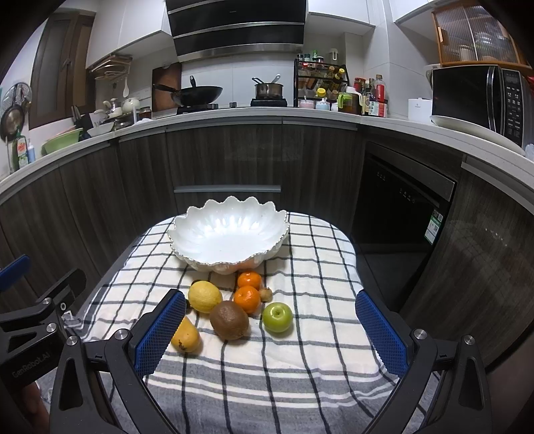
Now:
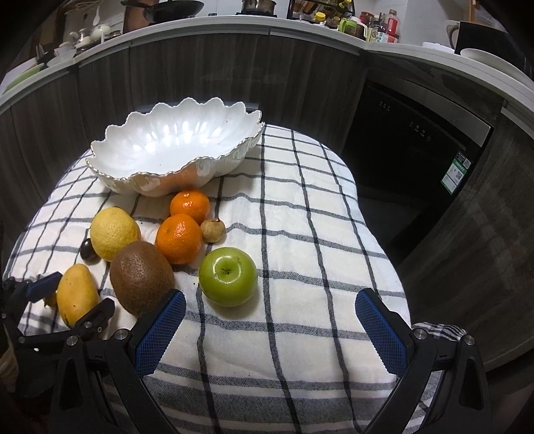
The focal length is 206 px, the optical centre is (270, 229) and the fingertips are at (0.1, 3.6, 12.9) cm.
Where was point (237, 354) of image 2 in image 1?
[283, 356]
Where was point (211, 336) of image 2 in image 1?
[269, 347]
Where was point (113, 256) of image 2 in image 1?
[210, 308]
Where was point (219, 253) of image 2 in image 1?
[272, 305]
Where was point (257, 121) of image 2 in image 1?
[284, 219]
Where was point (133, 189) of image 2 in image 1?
[211, 269]
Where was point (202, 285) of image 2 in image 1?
[264, 321]
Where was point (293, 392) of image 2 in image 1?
[313, 375]
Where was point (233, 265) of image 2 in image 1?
[281, 310]
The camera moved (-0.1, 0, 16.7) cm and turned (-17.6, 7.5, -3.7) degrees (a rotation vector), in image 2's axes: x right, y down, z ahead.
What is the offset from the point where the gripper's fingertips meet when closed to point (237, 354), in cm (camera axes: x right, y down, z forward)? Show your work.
In image 1: (283, 356)
Lens distortion: too large to triangulate
Estimated depth ~ 14.0 cm
Right of the camera ~ -2.6 cm
Down from the camera ~ 9.9 cm
From the fingertips = (right, down, depth) - fingertips = (-2.6, 9.9, 14.0) - (0.1, 3.6, 12.9) = (-2.7, 6.3, 1.1) cm
Between the fingers? no
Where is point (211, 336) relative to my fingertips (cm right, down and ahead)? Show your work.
In image 1: (269, 347)
Lens distortion: too large to triangulate
Estimated depth ~ 14.7 cm
Right of the camera ~ -4.8 cm
Down from the camera ~ 8.7 cm
From the fingertips = (right, down, depth) - fingertips = (-4.8, 8.7, 14.7) - (0.1, 3.6, 12.9) = (-4.9, 5.1, 1.8) cm
Between the fingers? no
